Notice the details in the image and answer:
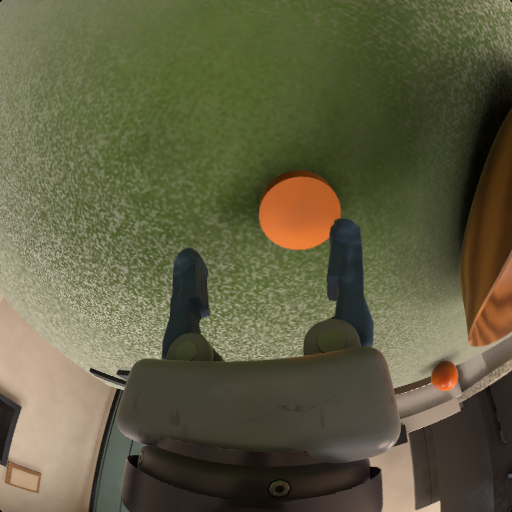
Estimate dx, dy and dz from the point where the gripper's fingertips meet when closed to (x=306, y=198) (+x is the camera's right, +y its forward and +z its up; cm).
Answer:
(2.8, 1.1, 3.2)

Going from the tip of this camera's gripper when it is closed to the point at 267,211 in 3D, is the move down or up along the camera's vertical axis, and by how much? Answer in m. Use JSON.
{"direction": "up", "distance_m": 0.025}

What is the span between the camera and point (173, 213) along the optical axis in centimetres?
16.1

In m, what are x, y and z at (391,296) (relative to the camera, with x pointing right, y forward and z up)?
(0.154, 0.211, -0.046)

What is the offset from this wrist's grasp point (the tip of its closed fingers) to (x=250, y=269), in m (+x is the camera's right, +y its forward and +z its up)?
(-0.010, 0.071, -0.017)

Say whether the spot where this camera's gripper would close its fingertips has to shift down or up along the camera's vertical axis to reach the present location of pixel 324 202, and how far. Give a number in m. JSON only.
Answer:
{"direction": "up", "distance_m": 0.030}

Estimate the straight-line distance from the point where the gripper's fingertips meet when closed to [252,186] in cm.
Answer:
4.9

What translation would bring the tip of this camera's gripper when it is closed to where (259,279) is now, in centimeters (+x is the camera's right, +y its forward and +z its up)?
(-0.2, 7.8, -2.6)

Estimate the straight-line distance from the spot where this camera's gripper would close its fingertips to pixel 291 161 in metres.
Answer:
0.061

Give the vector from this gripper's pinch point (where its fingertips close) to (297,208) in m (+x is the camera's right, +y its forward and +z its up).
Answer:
(0.022, 0.016, 0.027)

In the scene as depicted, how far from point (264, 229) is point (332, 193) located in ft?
0.172

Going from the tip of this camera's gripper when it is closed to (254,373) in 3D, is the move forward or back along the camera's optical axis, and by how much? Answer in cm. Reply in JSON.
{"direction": "back", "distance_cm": 7.8}

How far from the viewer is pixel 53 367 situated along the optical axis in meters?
1.545

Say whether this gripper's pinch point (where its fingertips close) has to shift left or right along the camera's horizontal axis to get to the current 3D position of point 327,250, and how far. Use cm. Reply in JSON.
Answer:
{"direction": "right", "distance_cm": 5.5}

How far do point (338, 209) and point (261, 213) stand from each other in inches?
2.06

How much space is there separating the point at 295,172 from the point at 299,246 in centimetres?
5.4

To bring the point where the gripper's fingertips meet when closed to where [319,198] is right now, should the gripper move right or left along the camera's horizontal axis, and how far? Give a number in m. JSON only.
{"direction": "right", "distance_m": 0.036}

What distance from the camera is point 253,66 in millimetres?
94

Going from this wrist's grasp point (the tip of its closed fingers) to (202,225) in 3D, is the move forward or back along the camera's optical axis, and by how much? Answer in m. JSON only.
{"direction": "forward", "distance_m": 0.044}

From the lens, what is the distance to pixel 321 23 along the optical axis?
2.78 inches
